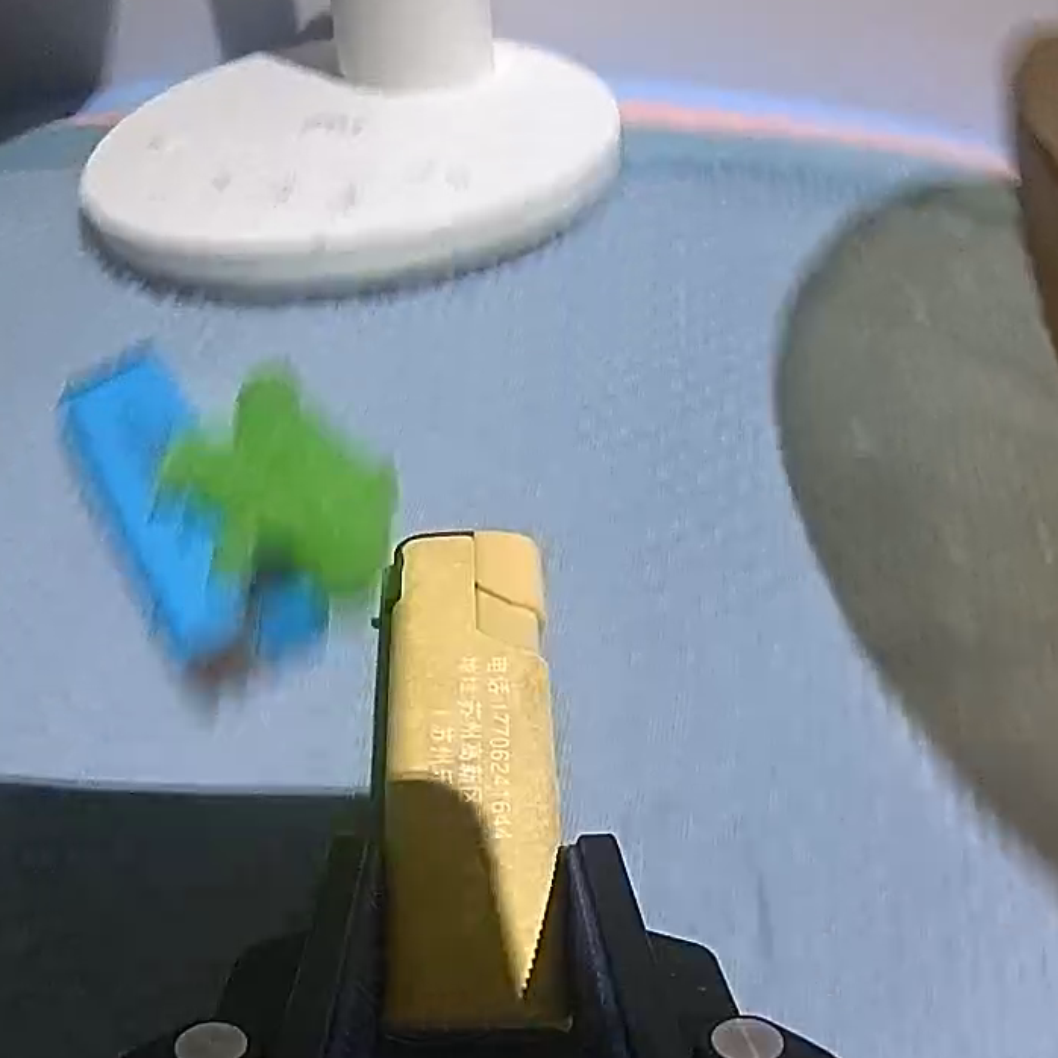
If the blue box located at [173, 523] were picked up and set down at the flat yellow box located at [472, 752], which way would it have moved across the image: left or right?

right

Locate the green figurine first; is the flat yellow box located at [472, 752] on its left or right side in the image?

right

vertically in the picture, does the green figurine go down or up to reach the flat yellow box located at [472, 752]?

down

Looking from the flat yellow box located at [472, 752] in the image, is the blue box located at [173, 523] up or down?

up

